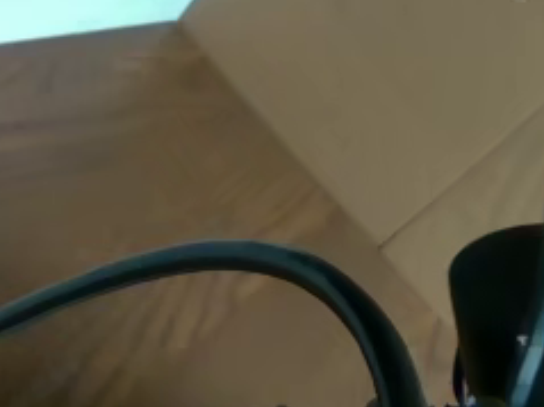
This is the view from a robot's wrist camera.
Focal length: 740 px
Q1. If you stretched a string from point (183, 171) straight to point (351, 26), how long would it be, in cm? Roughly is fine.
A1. 27 centimeters.

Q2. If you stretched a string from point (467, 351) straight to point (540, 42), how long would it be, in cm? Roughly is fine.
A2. 64 centimeters.

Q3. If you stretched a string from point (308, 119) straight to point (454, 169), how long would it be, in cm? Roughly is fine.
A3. 21 centimeters.

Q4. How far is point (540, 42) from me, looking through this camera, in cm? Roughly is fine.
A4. 79 centimeters.

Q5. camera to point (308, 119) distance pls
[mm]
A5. 980 millimeters.

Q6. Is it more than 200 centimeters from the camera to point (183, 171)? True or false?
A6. False.

